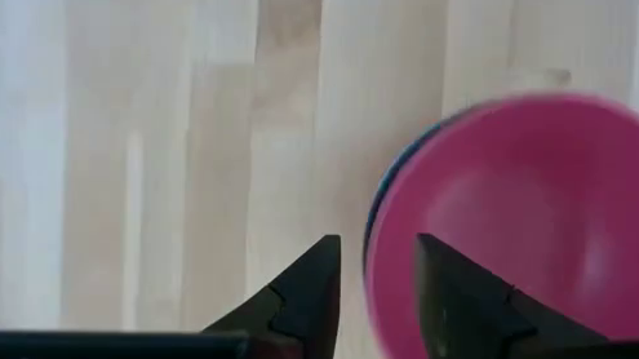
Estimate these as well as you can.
Between the spot at x=529, y=190 and the spot at x=453, y=89, the lens is nearest to the spot at x=529, y=190.
The distance separating the spot at x=436, y=261 and the spot at x=319, y=111 is roughly 250 millimeters.
The image puts the spot at x=233, y=273 at a depth of 327 millimeters.
Of the spot at x=436, y=261 and the spot at x=280, y=115, the one farther from the camera is the spot at x=280, y=115.
The distance separating the spot at x=453, y=89 and the spot at x=13, y=133 is roughly 342 millimeters.
The 3D distance between the spot at x=233, y=273 and the spot at x=529, y=190 comes to 220 millimeters.
From the viewpoint of this photo, the spot at x=319, y=111 is 323 millimeters away.
